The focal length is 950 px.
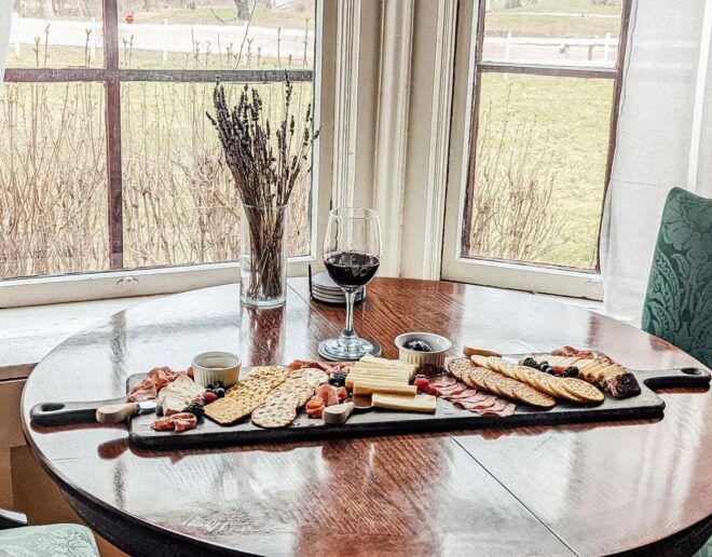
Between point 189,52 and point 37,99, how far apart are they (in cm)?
43

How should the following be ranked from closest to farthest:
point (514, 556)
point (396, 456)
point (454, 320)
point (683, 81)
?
point (514, 556) → point (396, 456) → point (454, 320) → point (683, 81)

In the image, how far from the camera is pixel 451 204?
291 cm

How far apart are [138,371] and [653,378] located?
2.97 feet

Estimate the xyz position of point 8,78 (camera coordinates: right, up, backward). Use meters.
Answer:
(-0.90, 0.52, -2.46)

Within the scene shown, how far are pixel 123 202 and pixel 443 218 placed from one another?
0.96 metres

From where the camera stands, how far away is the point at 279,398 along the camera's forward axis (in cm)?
152

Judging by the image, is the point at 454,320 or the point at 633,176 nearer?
the point at 454,320

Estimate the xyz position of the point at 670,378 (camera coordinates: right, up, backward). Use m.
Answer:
(0.56, -0.18, -1.69)

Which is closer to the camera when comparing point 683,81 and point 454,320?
point 454,320

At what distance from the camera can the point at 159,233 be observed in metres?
2.73

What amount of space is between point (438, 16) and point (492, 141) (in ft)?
1.34

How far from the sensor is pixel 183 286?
2.77 m

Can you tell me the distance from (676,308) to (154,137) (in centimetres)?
146

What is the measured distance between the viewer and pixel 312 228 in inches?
114

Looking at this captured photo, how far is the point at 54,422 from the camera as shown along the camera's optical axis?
1452 mm

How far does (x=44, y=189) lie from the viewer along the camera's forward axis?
2.56 meters

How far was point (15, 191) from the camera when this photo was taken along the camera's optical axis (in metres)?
2.52

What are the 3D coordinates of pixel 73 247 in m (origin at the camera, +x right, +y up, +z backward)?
(-0.78, 0.09, -2.64)

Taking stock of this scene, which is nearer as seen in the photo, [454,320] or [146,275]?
[454,320]

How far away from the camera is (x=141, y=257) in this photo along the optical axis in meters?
2.73

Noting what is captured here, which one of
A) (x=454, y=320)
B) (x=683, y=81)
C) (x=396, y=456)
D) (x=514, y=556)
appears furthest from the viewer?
(x=683, y=81)

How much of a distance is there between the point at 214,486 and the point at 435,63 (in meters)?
1.78
